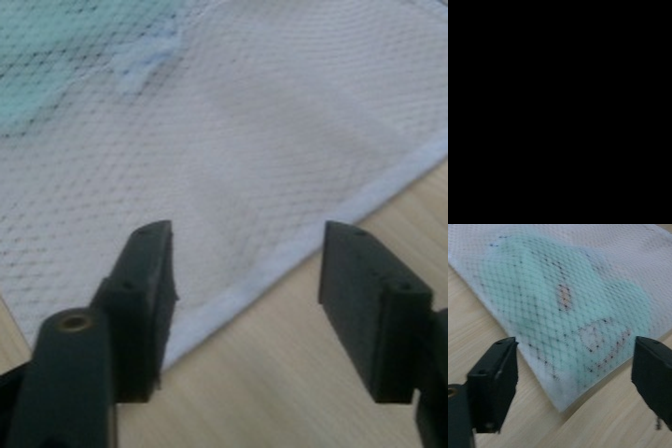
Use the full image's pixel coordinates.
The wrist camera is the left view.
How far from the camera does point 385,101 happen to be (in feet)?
0.719

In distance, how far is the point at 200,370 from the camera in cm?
15.2

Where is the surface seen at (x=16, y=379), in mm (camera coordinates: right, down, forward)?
(-34, 25, 64)

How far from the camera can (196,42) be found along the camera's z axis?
0.790 ft

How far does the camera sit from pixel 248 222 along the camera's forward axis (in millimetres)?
182

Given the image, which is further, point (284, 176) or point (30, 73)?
point (30, 73)

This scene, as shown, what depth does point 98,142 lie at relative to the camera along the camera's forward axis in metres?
0.206

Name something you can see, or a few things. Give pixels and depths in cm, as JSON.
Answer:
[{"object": "hem", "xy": [281, 263], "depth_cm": 17.2}]

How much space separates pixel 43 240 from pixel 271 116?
5.05 inches

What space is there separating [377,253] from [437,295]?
10.5 centimetres

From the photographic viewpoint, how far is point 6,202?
0.189m

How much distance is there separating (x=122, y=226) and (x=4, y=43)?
0.471 ft

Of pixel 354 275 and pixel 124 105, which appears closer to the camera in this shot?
pixel 354 275

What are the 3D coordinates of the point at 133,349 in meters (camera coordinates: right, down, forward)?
(-0.016, 0.022, 0.071)

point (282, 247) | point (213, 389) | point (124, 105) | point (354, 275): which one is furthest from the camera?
point (124, 105)

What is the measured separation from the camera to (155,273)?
0.078 meters

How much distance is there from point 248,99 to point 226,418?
6.17 inches

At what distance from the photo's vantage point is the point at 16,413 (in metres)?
0.049
